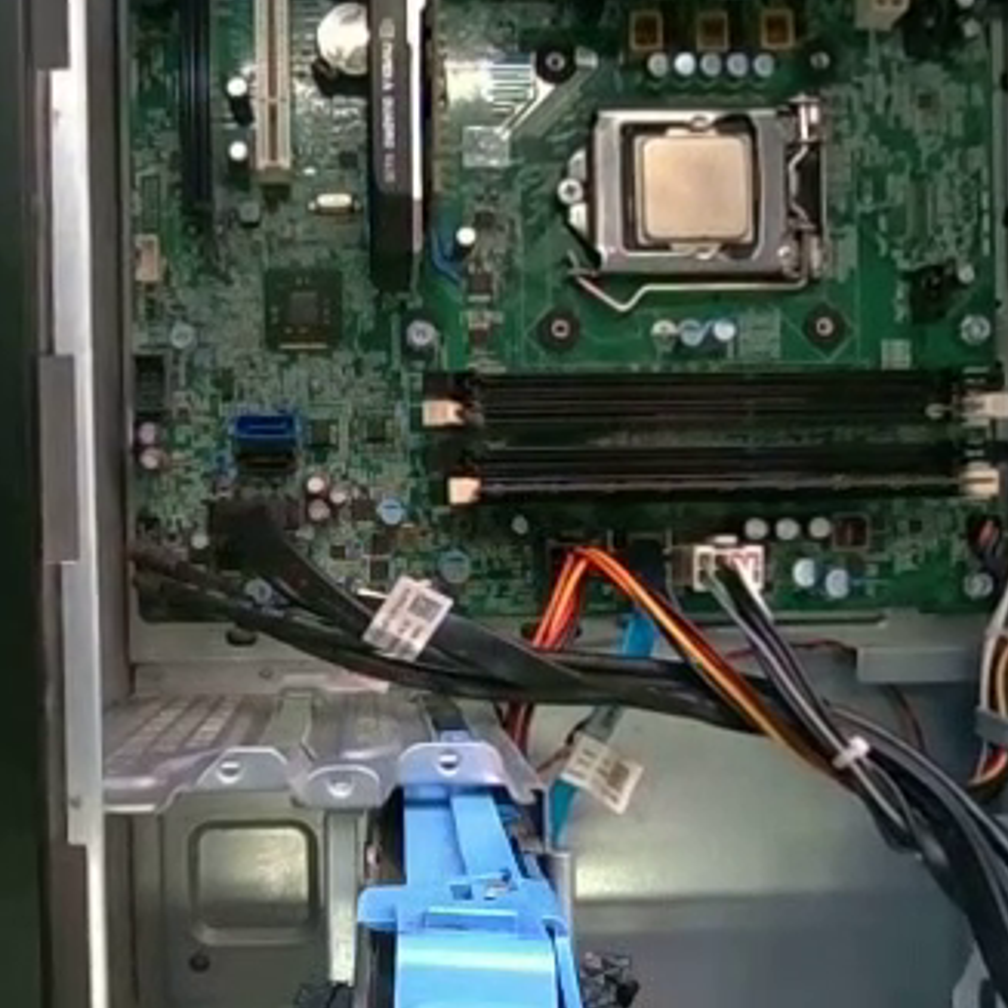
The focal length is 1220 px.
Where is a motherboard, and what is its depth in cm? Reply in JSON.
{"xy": [562, 208], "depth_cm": 34.1}
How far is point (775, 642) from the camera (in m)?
0.30
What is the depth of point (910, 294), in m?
0.34
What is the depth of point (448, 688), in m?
0.28
